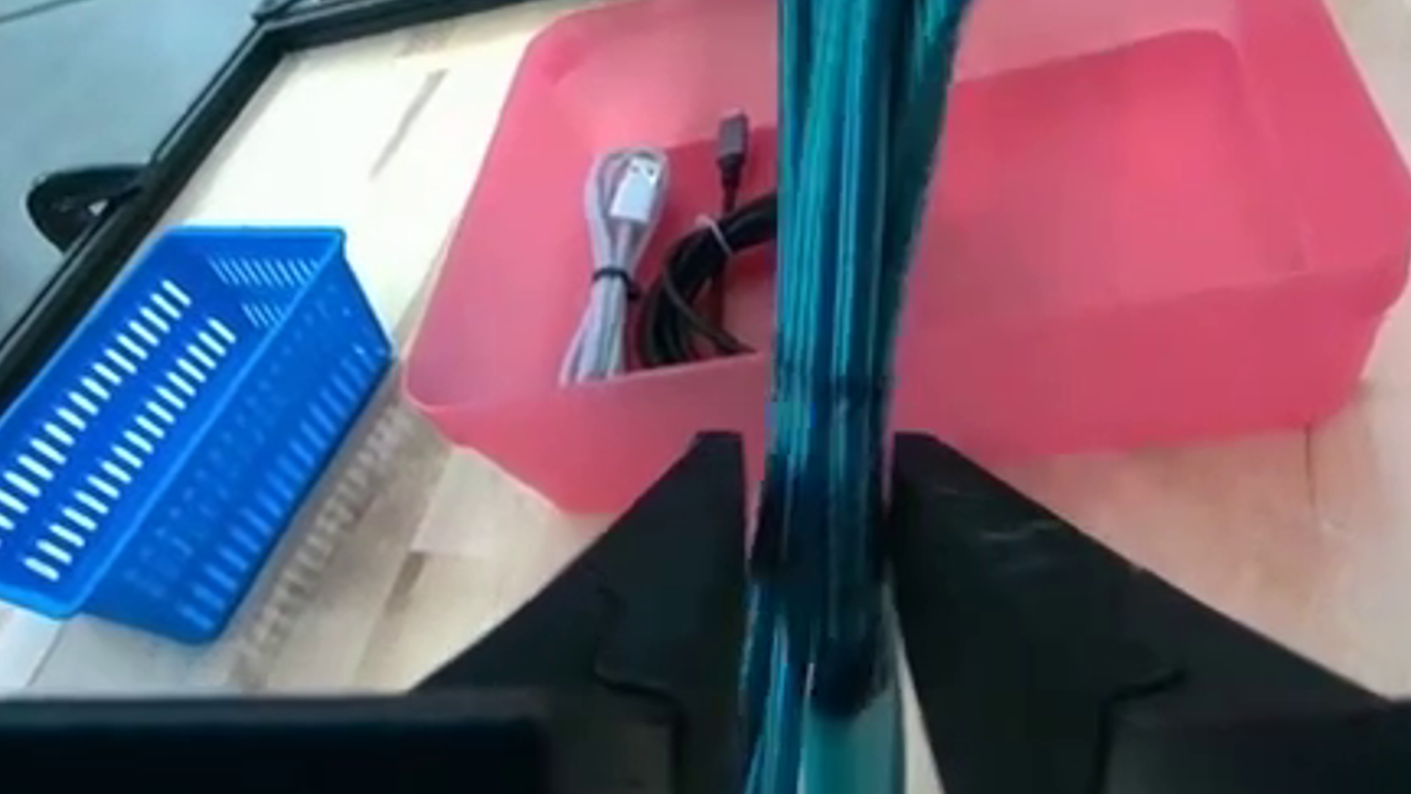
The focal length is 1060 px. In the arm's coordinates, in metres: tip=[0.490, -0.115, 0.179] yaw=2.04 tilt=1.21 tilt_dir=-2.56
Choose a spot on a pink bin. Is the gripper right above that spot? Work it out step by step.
Pink bin: at (1236, 122)
Where the gripper would land: (819, 479)
Error right in the image ≈ 0.119 m
Error up in the image ≈ 0.215 m
Image right, in the arm's axes = (cos(yaw), sin(yaw)) = (cos(2.04), sin(2.04)) = (-0.452, 0.892)
Image up, in the arm's axes = (-sin(yaw), cos(yaw)) = (-0.892, -0.452)
Move = error right × image right + error up × image up = 0.119 × (-0.452, 0.892) + 0.215 × (-0.892, -0.452) = (-0.246, 0.009) m
Target = tip + move = (0.490, -0.115) + (-0.246, 0.009) = (0.244, -0.106) m
Distance to move = √((-0.246)² + 0.009²) = 0.246 m
Lined up (within 0.02 m)? 0.246 ≥ 0.02, so no
